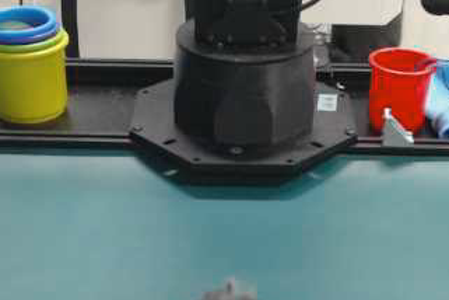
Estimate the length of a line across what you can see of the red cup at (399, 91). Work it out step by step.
Physical size ~ 5.0 cm
Edge pixels: (369, 91), (427, 91)
Size in pixels = 427 - 369 = 58 px
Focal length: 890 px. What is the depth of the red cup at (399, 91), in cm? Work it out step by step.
Distance from the camera = focal length * physical size / size in pixels = 890 * 5.0 / 58 = 76.7 cm
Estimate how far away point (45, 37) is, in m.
0.766
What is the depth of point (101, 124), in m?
0.812
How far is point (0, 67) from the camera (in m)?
0.774
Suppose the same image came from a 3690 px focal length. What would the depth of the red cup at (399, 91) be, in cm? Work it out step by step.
Distance from the camera = focal length * physical size / size in pixels = 3690 * 5.0 / 58 = 318.1 cm
